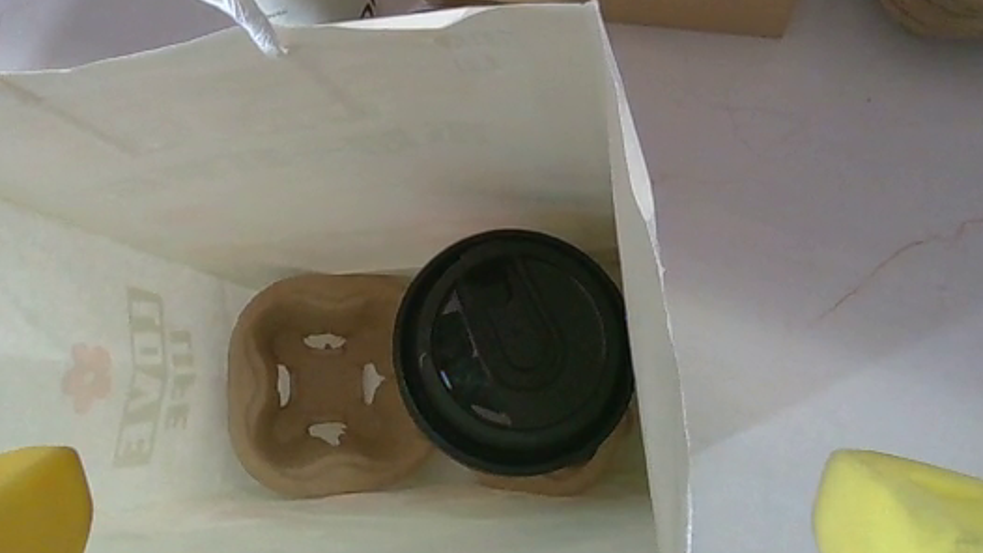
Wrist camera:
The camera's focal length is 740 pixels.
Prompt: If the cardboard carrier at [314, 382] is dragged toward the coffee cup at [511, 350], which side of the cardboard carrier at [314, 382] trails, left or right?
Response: left

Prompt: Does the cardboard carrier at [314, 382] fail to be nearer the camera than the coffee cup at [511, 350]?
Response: yes

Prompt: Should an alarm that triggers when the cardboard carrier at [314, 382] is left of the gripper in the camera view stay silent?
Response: no

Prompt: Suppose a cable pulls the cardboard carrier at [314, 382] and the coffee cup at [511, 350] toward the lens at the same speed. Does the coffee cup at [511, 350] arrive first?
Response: yes

